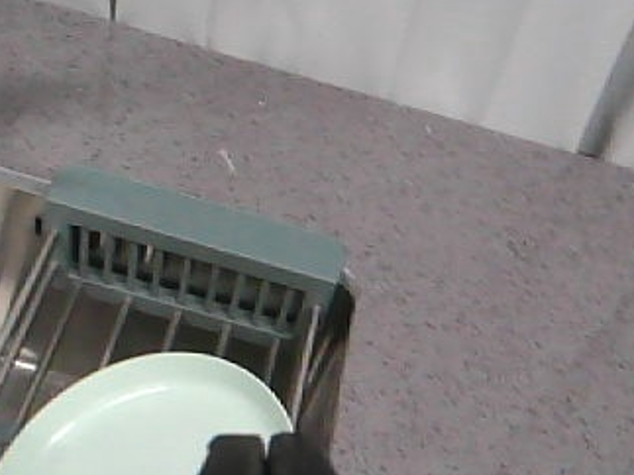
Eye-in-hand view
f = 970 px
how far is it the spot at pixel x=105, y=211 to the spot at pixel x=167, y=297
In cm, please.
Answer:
About 7.9 cm, straight-line.
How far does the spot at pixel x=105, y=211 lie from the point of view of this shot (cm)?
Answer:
Approximately 59.8 cm.
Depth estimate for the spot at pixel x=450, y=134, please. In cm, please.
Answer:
Depth: 71.8 cm.
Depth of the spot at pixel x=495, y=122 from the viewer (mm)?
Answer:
Maybe 729 mm.
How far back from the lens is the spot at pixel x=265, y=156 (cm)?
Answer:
Estimated at 66.4 cm.
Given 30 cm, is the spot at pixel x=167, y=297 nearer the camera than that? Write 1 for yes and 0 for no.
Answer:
0
